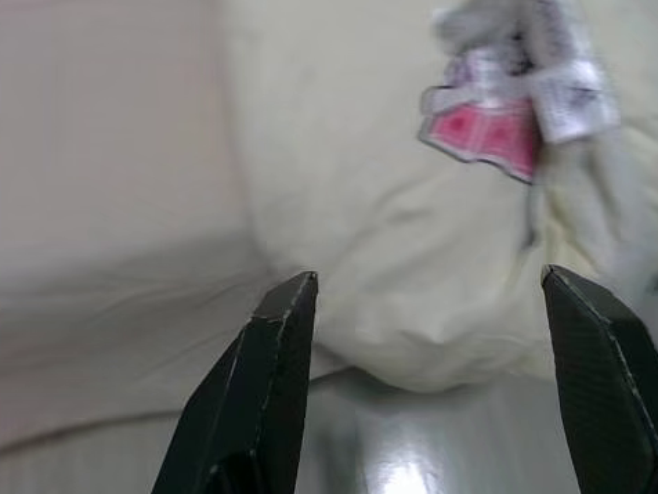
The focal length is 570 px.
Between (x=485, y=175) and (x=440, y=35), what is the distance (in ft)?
0.342

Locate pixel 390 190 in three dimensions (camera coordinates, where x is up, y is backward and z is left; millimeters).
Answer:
(34, -332, -37)

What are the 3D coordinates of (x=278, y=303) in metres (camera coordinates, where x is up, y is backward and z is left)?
(-0.009, -0.096, 0.008)

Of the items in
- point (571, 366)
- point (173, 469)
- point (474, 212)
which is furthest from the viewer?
point (474, 212)

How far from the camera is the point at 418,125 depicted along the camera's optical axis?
33.8cm

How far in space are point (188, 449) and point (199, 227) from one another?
1.060ft

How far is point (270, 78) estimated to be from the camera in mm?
363

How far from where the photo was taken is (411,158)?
33.4 cm

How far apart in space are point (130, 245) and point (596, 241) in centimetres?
29.7

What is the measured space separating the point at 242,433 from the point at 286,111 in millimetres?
301

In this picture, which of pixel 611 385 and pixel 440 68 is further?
pixel 440 68

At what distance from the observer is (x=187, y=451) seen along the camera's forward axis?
0.072 meters

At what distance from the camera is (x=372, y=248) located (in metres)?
0.334

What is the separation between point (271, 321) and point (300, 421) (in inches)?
0.77

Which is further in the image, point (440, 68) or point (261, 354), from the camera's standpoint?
point (440, 68)

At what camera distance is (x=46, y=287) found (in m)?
0.407

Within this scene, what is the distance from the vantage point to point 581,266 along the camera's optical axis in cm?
30.2

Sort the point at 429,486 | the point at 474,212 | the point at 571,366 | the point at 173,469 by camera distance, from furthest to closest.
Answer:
the point at 429,486 → the point at 474,212 → the point at 571,366 → the point at 173,469

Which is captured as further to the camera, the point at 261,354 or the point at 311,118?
the point at 311,118

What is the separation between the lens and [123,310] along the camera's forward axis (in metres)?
0.442

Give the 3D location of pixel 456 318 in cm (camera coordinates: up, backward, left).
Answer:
(-4.2, -32.9, -7.6)

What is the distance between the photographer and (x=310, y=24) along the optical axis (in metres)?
0.379
